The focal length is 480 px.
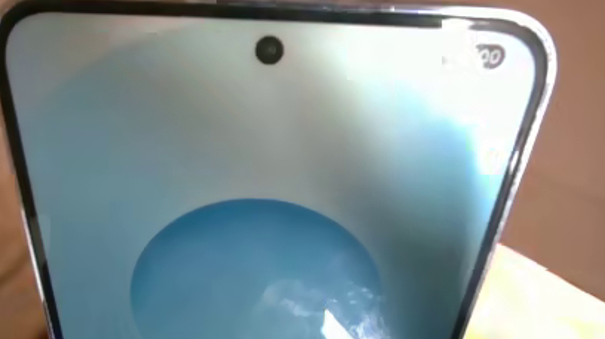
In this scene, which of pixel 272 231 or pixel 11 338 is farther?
pixel 11 338

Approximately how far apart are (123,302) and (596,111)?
74.4 cm

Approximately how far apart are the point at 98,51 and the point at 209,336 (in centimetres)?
4.7

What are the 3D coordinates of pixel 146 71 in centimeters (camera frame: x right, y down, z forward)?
(-2.0, -1.3, 6.1)

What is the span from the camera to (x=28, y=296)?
1.128 ft

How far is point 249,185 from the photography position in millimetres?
68

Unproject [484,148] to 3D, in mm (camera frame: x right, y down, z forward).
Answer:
(24, -3, 69)

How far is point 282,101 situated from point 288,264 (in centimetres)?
2.5

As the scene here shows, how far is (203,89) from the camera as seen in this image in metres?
0.062

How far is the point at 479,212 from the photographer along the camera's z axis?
0.237 ft

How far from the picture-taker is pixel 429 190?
7.0 centimetres

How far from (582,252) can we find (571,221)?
5.4 cm

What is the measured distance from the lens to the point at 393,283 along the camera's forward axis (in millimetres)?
76

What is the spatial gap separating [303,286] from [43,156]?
43 mm

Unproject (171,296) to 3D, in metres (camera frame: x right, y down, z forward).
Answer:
(-0.021, 0.020, 0.073)

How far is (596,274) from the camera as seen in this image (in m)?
0.761

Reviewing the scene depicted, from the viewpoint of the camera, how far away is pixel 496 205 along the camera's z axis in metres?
0.072

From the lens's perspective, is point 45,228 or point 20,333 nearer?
point 45,228

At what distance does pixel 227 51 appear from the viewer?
0.061 m

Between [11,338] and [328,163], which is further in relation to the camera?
[11,338]

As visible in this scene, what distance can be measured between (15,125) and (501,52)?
0.064 metres
